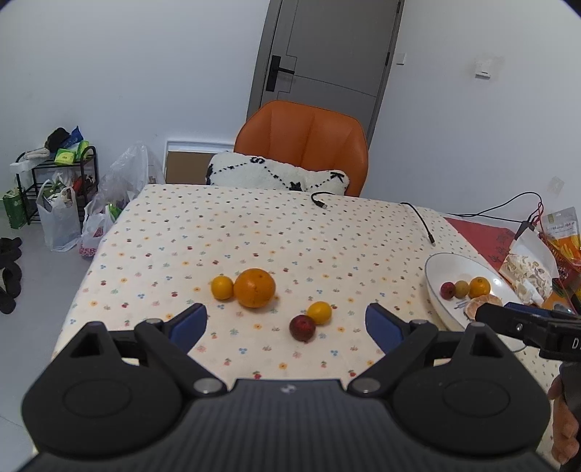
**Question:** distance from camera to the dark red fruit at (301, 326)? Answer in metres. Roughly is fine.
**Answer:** Around 0.25 metres.

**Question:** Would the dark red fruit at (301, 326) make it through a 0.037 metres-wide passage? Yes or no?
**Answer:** Yes.

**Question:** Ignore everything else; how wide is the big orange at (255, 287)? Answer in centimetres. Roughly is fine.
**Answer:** Around 4 centimetres.

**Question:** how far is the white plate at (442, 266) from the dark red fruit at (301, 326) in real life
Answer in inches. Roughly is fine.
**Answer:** Around 11 inches.

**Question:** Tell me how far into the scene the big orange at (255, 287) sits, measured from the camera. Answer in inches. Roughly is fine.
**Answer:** Around 10 inches.

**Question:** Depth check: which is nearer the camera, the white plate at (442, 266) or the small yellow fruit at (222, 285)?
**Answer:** The small yellow fruit.

